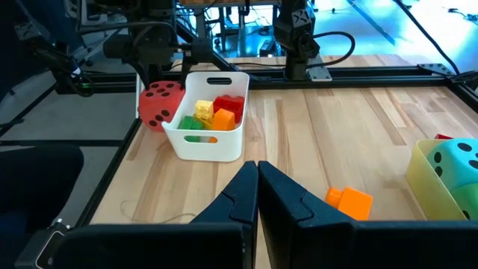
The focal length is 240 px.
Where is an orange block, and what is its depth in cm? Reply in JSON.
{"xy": [351, 201], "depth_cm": 33.5}
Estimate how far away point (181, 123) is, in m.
0.470
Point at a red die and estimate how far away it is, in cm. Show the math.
Position in the image: (160, 98)
Edge pixels: (147, 124), (168, 82)
Size in the image = √((168 - 147)² + (124 - 82)²) = 47 px
Real size ≈ 9.9 cm
Distance = focal length · real size / size in the image = 240 · 9.9 / 47 = 50.6 cm
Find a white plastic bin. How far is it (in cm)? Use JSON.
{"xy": [222, 150], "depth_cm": 41.8}
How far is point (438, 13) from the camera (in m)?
3.379
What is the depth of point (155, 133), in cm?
51.2
